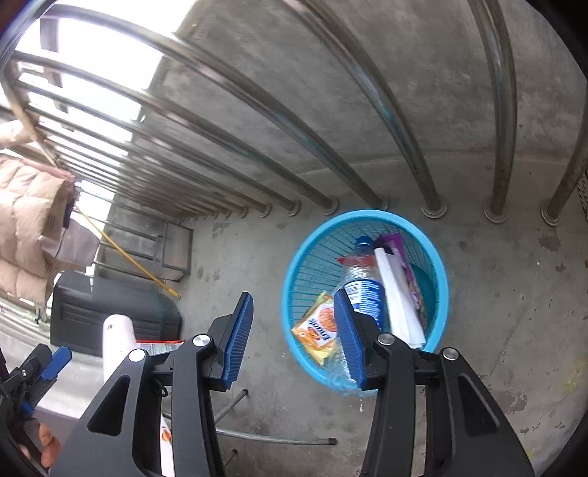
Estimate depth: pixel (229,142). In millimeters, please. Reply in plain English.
In this image, the depth of pixel (229,142) is roughly 393 mm.
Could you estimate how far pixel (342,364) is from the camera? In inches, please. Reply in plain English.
The distance between the lens and pixel (342,364) is 9.4 in.
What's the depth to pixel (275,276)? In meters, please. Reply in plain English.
The distance from the camera to pixel (275,276) is 0.724 m.
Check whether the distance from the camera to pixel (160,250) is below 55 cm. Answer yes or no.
No
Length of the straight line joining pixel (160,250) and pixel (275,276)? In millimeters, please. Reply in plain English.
In the real scene, pixel (160,250) and pixel (275,276) are separated by 973 mm, point to point.
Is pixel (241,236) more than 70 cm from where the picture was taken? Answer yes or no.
Yes
